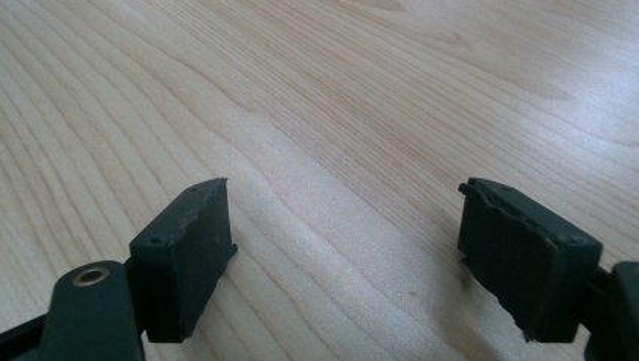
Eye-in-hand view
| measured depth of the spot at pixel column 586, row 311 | 6.1 centimetres |
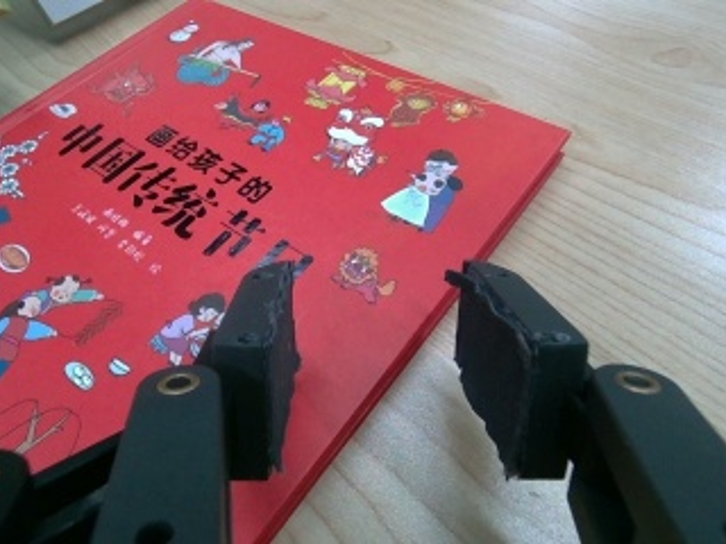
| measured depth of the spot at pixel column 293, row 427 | 10.8 centimetres |
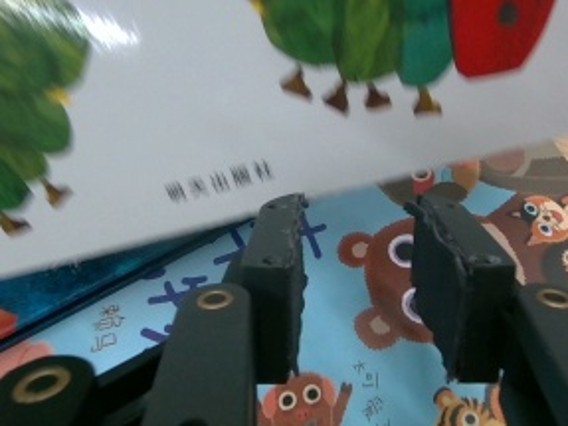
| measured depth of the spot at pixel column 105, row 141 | 10.2 centimetres |
